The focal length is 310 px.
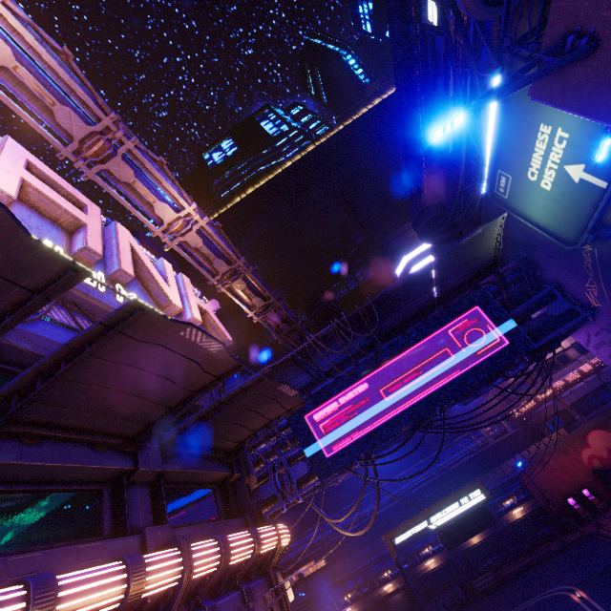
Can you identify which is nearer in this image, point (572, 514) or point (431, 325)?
point (431, 325)

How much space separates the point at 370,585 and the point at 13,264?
42.3 meters

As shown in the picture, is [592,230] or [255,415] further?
[592,230]

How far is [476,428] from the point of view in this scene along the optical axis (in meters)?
17.1

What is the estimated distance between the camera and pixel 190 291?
15867 millimetres

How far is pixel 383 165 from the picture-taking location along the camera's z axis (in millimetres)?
79000

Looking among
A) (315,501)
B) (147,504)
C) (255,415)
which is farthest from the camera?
(315,501)

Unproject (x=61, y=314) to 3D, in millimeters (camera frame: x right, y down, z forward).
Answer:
(-7541, 280, 9445)

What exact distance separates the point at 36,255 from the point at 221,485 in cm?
1144

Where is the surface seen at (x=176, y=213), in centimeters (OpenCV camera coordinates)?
(-696, -496, 1644)

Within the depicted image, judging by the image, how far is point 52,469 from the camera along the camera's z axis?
7.07 m

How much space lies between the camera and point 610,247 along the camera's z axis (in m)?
13.6

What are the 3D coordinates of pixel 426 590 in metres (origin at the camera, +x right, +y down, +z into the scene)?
(11.99, 28.29, 30.33)

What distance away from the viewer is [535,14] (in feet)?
35.3

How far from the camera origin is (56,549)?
20.2 feet

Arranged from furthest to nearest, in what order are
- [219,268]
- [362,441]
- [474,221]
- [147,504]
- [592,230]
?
[474,221] → [219,268] → [362,441] → [592,230] → [147,504]

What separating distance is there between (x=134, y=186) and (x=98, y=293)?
7038mm

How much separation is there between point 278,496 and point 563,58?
21.1 m

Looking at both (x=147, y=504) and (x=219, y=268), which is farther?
(x=219, y=268)

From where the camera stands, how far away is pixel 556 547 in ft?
85.7

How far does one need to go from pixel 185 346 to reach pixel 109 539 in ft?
15.7

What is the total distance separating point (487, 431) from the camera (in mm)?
33250

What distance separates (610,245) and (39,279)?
65.4ft
